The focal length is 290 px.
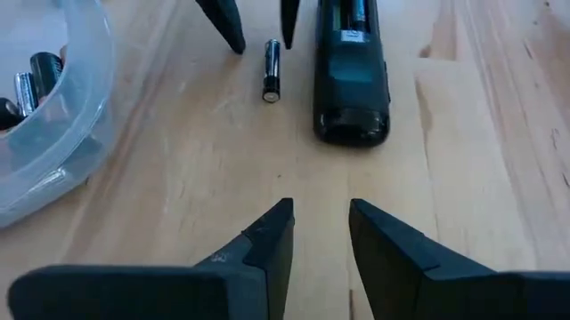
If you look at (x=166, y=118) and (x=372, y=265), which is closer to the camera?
(x=372, y=265)

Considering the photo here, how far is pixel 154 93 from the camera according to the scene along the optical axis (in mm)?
168

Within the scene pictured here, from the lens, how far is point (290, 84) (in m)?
0.17

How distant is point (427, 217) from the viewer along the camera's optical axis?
140mm

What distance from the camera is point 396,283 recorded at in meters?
0.06

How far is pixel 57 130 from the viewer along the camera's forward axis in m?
0.12

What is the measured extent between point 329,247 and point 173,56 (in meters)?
0.15

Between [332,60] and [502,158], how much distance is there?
0.353ft

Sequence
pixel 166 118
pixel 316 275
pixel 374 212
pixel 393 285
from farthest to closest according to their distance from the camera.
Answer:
pixel 166 118 > pixel 316 275 > pixel 374 212 > pixel 393 285

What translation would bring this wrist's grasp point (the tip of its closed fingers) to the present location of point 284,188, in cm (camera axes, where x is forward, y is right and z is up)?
(3.5, -1.2, 0.5)

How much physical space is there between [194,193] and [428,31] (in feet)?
0.62

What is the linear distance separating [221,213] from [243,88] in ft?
0.25

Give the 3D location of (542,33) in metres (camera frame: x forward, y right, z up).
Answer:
(0.204, 0.182, 0.092)

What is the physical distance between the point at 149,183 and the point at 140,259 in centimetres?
3.6

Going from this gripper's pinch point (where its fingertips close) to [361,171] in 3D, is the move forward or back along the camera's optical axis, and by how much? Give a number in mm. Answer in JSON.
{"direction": "forward", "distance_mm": 40}

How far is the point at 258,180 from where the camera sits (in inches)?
5.75

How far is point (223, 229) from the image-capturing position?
0.13 m

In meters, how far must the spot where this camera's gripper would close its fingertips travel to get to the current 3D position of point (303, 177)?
0.04

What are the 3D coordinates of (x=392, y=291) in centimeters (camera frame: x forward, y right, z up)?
(6.1, 2.2, -2.7)

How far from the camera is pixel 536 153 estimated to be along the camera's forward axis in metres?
0.16

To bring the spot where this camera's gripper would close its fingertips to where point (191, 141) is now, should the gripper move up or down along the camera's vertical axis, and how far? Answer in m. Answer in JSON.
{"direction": "up", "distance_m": 0.030}

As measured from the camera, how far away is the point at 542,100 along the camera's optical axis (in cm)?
17.6

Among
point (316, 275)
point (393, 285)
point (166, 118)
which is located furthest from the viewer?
point (166, 118)

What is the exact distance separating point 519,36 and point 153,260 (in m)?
0.27

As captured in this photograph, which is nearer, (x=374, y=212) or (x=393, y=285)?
(x=393, y=285)

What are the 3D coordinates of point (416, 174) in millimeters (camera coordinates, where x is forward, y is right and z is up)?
(150, 67, -7)

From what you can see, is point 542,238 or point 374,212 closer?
point 374,212
